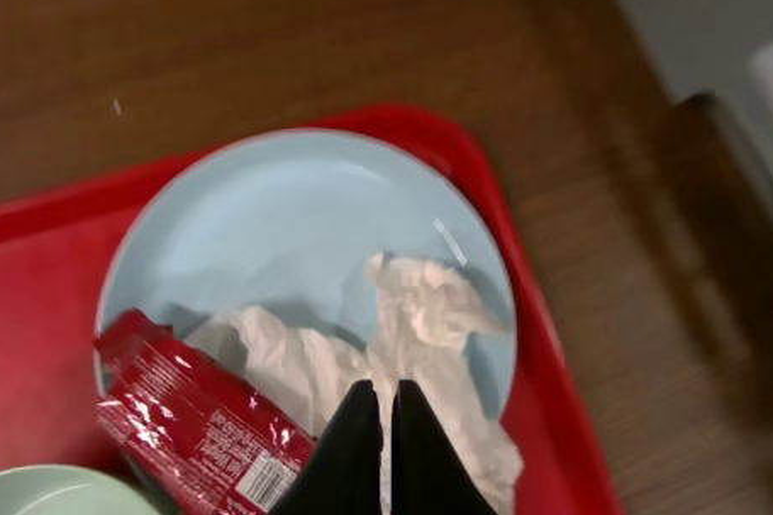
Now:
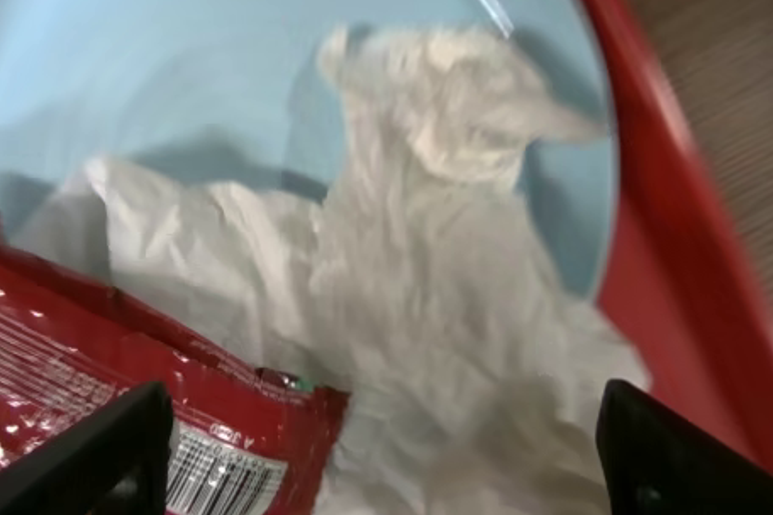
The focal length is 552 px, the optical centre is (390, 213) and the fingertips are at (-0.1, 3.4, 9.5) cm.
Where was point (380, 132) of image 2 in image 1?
[397, 314]
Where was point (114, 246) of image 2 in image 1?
[250, 356]
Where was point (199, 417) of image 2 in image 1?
[282, 455]
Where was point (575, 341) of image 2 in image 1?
[485, 435]
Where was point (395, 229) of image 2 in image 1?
[400, 367]
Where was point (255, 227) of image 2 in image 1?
[322, 357]
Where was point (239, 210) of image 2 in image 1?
[313, 346]
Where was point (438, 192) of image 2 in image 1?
[421, 349]
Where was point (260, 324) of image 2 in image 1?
[313, 411]
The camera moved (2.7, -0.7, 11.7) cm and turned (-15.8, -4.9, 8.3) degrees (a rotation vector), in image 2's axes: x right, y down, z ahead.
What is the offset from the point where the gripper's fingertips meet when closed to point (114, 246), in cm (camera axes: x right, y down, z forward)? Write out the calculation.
Match in image 1: (250, 356)
Lens distortion: small
Without the rotation = (250, 356) rotated by (15.8, 4.9, -8.3) degrees = (314, 214)
Parallax in x = 314 − 114 = 200 px
Pixels from centre = 314 − 390 = -76 px
Depth = (focal length × move right − pixels from centre × move ahead) ÷ parallax = (552 × 2.7 − (-76) × 11.7) ÷ 200 = (1490.4 − (-889.2)) ÷ 200 = 2379.6 ÷ 200 = 11.9 cm
Right of the camera = (x − centre x) × depth ÷ focal length = (114 − 390) × 11.9 ÷ 552 = -6.0 cm
Down from the camera = (y − centre y) × depth ÷ focal length = (246 − 213) × 11.9 ÷ 552 = 0.7 cm
From the fingertips = (right, down, depth) − fingertips = (-6.0, 0.7, 11.9) − (-0.1, 3.4, 9.5) = (-5.9, -2.7, 2.4) cm
Between the fingers? no
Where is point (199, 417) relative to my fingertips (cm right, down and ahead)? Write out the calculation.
Match in image 1: (282, 455)
Lens distortion: small
Without the rotation = (282, 455) rotated by (15.8, 4.9, -8.3) degrees = (359, 297)
Parallax in x = 359 − 199 = 160 px
Pixels from centre = 359 − 390 = -31 px
Depth = (focal length × move right − pixels from centre × move ahead) ÷ parallax = (552 × 2.7 − (-31) × 11.7) ÷ 160 = (1490.4 − (-362.7)) ÷ 160 = 1853.1 ÷ 160 = 11.6 cm
Right of the camera = (x − centre x) × depth ÷ focal length = (199 − 390) × 11.6 ÷ 552 = -4.0 cm
Down from the camera = (y − centre y) × depth ÷ focal length = (417 − 213) × 11.6 ÷ 552 = 4.3 cm
From the fingertips = (right, down, depth) − fingertips = (-4.0, 4.3, 11.6) − (-0.1, 3.4, 9.5) = (-3.9, 0.9, 2.1) cm
Between the fingers? no
